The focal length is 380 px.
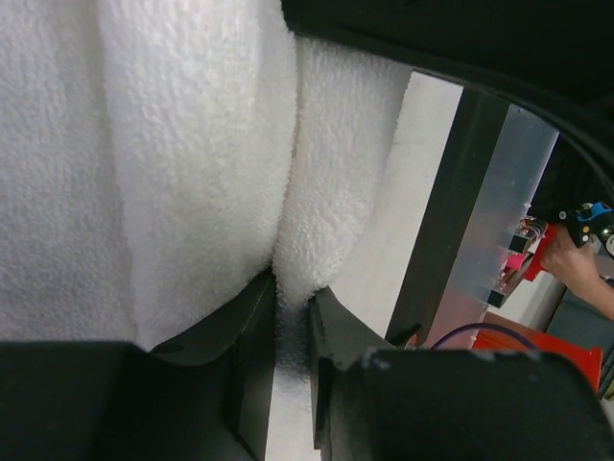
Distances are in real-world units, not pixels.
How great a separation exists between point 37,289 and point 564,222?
3.280 ft

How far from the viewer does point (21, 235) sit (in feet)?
0.292

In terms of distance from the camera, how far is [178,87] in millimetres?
91

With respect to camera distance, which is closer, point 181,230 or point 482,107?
point 181,230

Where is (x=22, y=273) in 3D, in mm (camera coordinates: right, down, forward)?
(-70, 10, 93)

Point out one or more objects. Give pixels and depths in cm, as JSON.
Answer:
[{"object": "towel", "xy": [192, 144], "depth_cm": 9.9}]

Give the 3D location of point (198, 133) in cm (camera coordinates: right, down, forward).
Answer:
(-2.8, -2.7, 9.8)

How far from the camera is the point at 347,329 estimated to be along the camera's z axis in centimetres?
8.7

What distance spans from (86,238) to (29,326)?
0.029m

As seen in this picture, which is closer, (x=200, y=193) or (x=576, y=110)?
(x=576, y=110)

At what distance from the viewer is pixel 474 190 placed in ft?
1.233

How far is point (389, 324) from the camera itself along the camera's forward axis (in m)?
0.322

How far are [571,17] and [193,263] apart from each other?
0.109m

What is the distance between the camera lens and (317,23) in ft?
0.314

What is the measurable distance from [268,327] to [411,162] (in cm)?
16.6

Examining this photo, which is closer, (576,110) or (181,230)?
(576,110)

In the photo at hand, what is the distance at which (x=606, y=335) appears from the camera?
1.838 meters

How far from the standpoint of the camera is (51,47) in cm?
7.8
